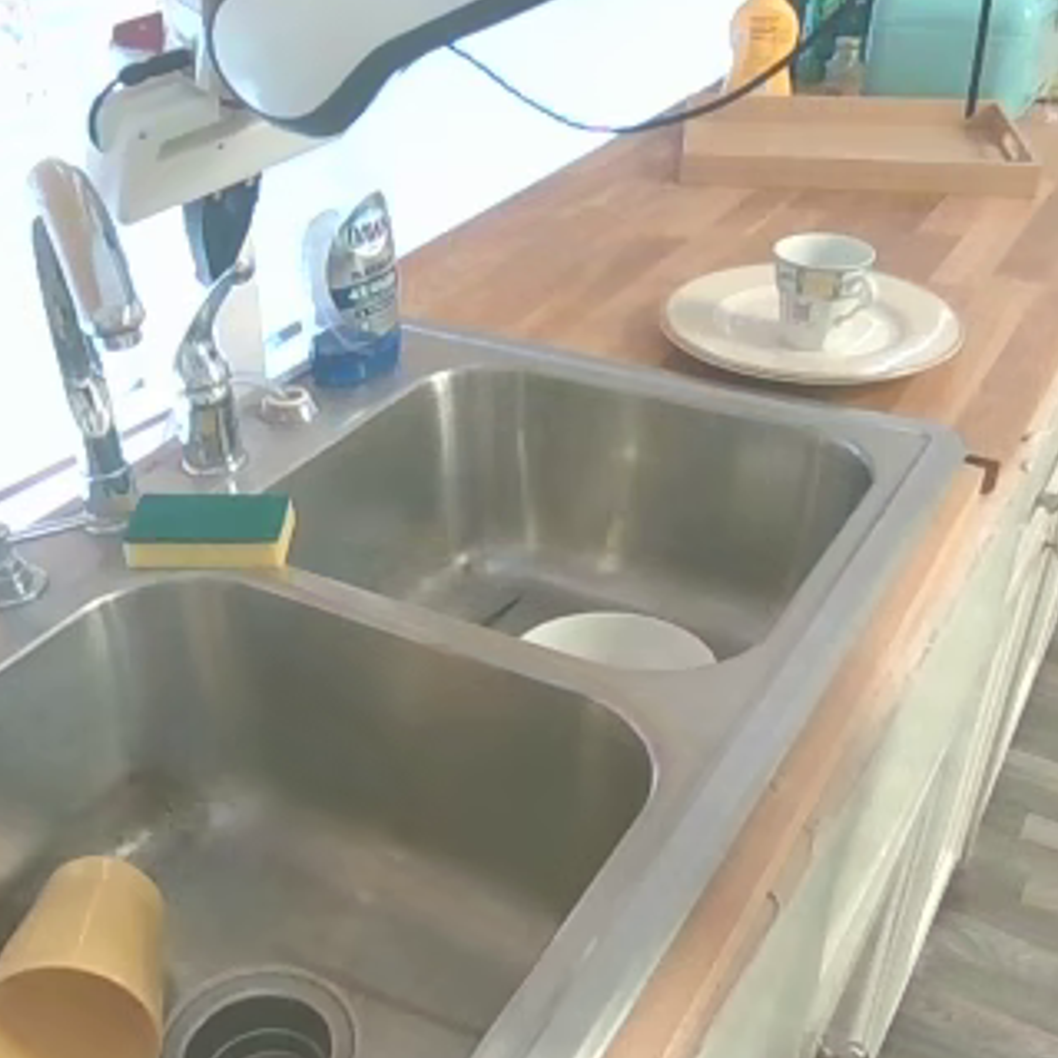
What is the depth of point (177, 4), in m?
0.74
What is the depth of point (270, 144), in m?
0.84
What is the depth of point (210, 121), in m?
0.79
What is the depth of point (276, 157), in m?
0.85
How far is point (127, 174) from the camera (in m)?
0.77
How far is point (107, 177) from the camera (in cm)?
76.9
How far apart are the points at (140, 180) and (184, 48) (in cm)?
7.9
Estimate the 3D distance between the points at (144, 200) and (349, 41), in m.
0.23
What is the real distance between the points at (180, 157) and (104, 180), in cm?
4.8
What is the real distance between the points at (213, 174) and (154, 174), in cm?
5.0
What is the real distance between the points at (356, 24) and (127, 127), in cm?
19.7
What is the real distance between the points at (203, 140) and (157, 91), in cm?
4.6
